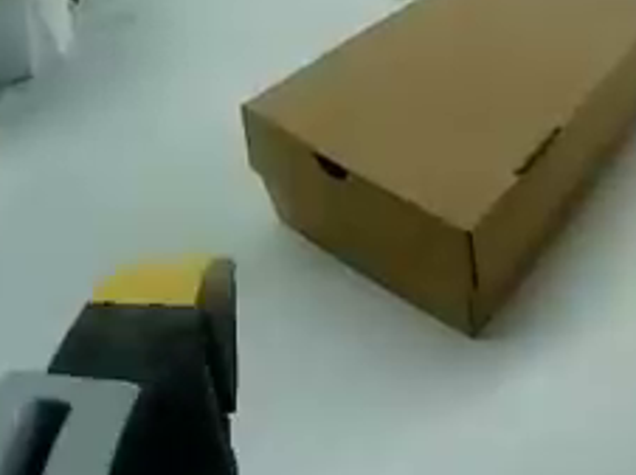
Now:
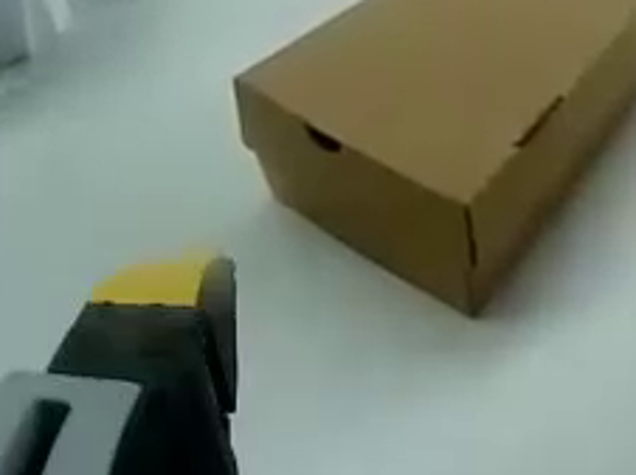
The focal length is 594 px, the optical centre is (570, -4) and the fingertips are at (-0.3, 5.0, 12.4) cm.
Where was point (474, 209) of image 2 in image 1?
[476, 235]
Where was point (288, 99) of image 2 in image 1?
[296, 127]
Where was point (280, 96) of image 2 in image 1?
[287, 124]
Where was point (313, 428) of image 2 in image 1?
[317, 436]
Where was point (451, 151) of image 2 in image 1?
[454, 179]
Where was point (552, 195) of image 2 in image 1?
[552, 219]
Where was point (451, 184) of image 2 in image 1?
[454, 211]
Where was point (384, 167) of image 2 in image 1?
[390, 194]
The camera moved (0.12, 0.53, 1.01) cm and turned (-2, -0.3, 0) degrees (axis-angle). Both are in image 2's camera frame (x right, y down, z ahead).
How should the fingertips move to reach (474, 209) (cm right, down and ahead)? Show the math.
In image 1: (476, 235)
Lens distortion: too large to triangulate
Depth ≈ 22.3 cm
Right of the camera ≈ -3.8 cm
Down from the camera ≈ 8.4 cm
From the fingertips = (right, down, depth) − fingertips = (-3.8, 8.4, 22.3) − (-0.3, 5.0, 12.4) = (-3.5, 3.4, 9.9) cm
Would closing now pinch that exact spot? no
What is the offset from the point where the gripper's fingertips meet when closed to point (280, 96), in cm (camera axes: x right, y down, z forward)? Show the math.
In image 1: (287, 124)
Lens distortion: large, but it has little effect on this depth
Corrected for the turn = (287, 124) rotated by (2, 0.3, 0) degrees = (293, 102)
Disparity in x = 293 − 280 = 13 px
Pixels from centre = 293 − 570 = -277 px
Depth = (focal length × move right − pixels from centre × move ahead) ÷ disparity = (594 × 0.12 − (-277) × 1.01) ÷ 13 = (71.28 − (-279.77)) ÷ 13 = 351.05 ÷ 13 = 27.0 cm
Right of the camera ≈ -14.6 cm
Down from the camera ≈ 5.0 cm
From the fingertips = (right, down, depth) − fingertips = (-14.6, 5.0, 27.0) − (-0.3, 5.0, 12.4) = (-14.3, 0.0, 14.6) cm
Would closing now pinch that exact spot? no
